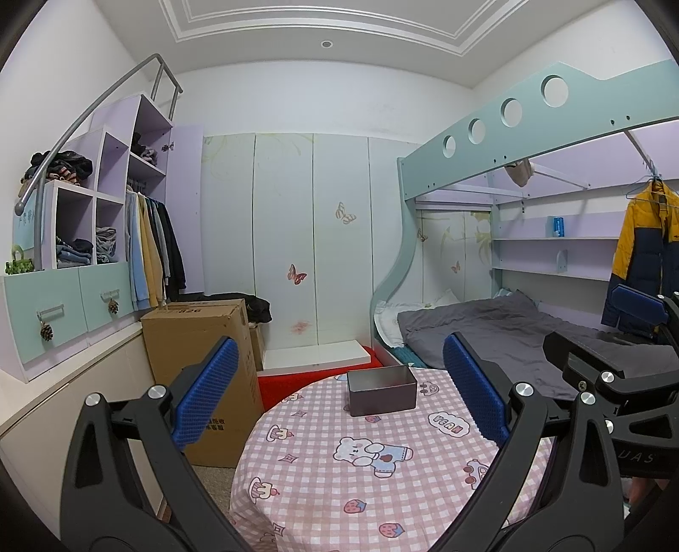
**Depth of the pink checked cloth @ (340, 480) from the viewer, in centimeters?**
Around 29.9 centimeters

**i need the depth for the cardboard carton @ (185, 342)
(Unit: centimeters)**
Around 88.1 centimeters

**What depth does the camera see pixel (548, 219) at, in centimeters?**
Around 134.6 centimeters

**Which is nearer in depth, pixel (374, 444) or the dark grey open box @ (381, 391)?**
Pixel (374, 444)

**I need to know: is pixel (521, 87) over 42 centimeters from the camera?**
Yes

